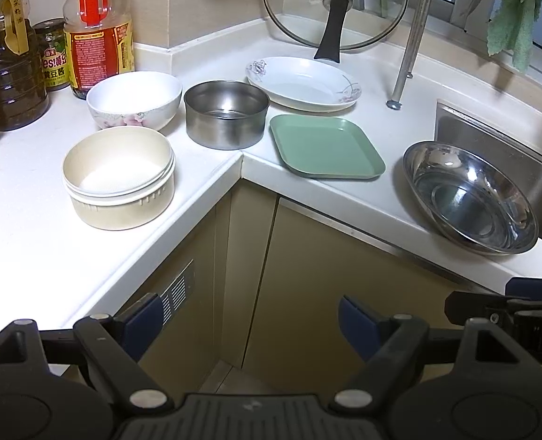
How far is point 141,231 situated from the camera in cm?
32.5

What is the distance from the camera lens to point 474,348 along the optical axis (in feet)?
0.240

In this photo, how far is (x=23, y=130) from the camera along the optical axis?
16.67 inches

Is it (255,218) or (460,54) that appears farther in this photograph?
(460,54)

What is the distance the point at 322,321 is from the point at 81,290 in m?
0.448

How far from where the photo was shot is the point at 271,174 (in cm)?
43.1

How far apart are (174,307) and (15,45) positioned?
1.497ft

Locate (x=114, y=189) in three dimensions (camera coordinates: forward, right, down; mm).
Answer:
(360, -173, -33)

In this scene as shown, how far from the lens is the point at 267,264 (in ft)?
1.927

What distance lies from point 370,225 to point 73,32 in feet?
1.658

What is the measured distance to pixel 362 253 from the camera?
1.531ft

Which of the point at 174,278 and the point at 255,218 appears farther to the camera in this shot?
the point at 255,218

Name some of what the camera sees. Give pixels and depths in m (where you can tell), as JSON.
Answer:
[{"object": "small steel pot", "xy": [227, 113]}, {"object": "green square plate", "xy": [326, 146], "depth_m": 0.467}, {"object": "wide steel bowl", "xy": [469, 197], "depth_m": 0.440}, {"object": "rack pole", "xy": [412, 43], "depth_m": 0.521}, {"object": "cream tub", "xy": [119, 176], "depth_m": 0.376}, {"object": "white floral bowl", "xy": [134, 99], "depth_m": 0.439}]

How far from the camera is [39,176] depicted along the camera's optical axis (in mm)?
359

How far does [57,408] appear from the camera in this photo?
5.0 centimetres

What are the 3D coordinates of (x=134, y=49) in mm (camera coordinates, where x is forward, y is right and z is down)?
(544, -245, -309)

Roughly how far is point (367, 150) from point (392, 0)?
2.005 ft

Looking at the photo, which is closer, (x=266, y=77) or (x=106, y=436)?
(x=106, y=436)
